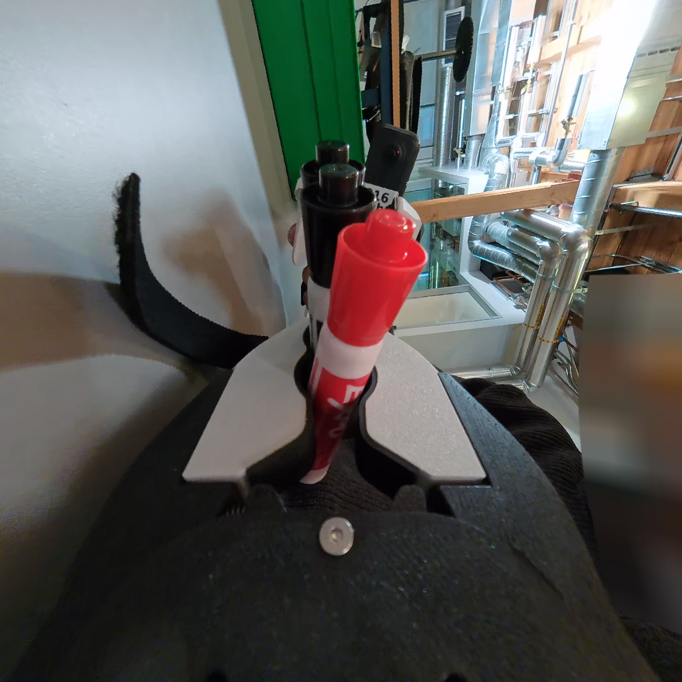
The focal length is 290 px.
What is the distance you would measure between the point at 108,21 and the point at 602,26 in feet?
14.22

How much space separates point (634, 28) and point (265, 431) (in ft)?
10.26

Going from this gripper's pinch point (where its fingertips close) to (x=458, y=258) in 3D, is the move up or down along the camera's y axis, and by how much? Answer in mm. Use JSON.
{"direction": "up", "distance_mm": 1308}

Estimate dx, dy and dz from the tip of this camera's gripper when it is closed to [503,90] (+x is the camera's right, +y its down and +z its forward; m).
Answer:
(2.007, -3.077, 3.379)

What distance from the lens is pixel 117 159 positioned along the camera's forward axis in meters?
0.10

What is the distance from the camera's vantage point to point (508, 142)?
11.777 ft

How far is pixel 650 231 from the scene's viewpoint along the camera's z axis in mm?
2572

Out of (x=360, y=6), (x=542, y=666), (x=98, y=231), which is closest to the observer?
(x=542, y=666)

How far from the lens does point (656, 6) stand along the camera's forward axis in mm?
1643

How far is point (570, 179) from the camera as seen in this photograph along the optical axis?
276.3 centimetres

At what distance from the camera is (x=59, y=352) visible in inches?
2.78

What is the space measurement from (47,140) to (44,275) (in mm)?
36

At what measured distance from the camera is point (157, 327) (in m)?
0.10

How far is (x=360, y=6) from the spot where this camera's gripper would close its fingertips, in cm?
525.0

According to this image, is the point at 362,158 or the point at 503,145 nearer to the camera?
the point at 362,158

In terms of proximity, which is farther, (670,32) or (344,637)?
(670,32)

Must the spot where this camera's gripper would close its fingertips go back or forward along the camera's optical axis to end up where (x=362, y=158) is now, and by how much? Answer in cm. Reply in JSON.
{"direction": "forward", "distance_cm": 21.5}

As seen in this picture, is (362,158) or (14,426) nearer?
(14,426)

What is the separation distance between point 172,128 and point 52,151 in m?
0.07

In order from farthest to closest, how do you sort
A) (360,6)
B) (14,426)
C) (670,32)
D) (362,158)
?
(360,6), (670,32), (362,158), (14,426)

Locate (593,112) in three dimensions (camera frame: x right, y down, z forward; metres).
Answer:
(1.824, -1.654, 2.070)

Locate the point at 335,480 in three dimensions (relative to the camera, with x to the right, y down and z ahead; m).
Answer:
(-0.005, 0.124, 0.254)

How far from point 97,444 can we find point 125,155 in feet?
0.31

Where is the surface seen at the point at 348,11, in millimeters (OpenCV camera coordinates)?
(8, -333, 289)

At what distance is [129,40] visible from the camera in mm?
108

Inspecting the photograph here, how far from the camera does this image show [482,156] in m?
4.05
